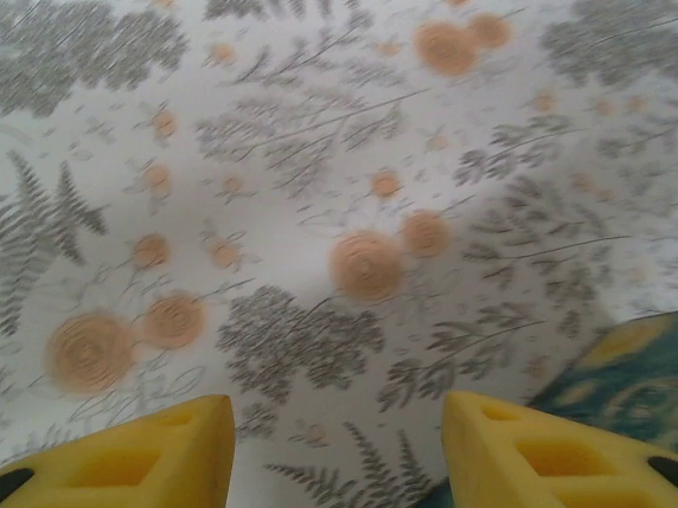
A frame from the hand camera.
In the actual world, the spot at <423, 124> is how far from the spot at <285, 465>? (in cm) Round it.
Roughly 22cm in a straight line.
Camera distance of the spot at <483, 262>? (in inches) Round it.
Its depth is about 11in.
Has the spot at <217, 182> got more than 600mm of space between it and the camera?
no
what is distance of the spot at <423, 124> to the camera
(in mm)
Its depth is about 299mm.
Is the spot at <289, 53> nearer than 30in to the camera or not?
yes
